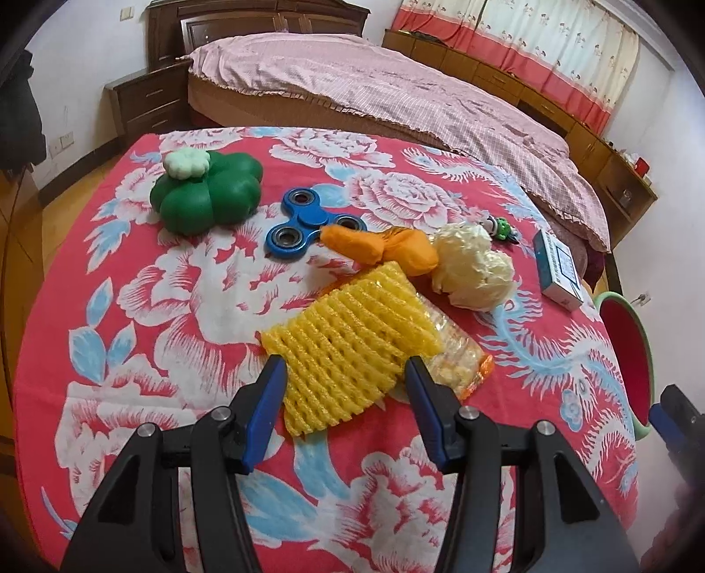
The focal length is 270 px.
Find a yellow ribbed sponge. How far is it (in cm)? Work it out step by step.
Pixel: (346, 349)
Endpoints: (315, 301), (375, 399)
Size in the image = sqrt((375 - 315)**2 + (399 - 301)**2) = 115 px
Physical size ~ 5.3 cm
Depth = focal length * physical size / size in the image = 270 * 5.3 / 115 = 12.4 cm
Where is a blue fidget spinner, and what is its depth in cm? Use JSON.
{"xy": [287, 239], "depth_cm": 17.6}
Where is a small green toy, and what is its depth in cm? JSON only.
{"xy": [204, 190], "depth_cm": 16.0}
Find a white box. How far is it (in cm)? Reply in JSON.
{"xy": [559, 279], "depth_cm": 19.8}
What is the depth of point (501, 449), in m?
0.057
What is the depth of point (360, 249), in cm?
13.9
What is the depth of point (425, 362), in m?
0.120
